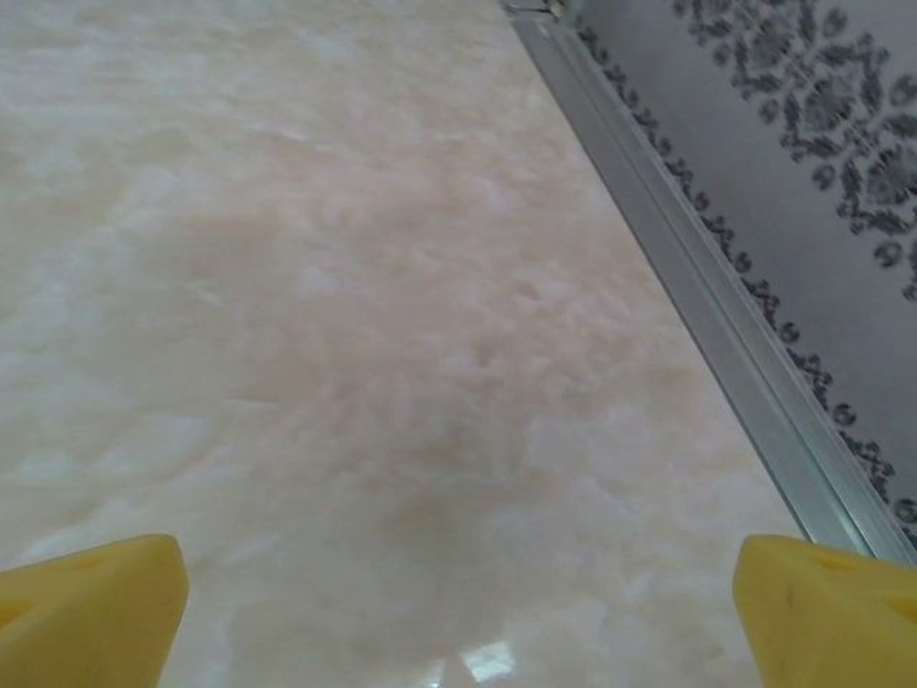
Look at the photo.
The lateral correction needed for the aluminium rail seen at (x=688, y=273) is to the right.
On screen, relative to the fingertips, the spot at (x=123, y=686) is lower.
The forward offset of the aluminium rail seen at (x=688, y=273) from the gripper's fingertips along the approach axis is 10 inches.
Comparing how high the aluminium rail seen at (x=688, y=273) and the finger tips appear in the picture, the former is higher.
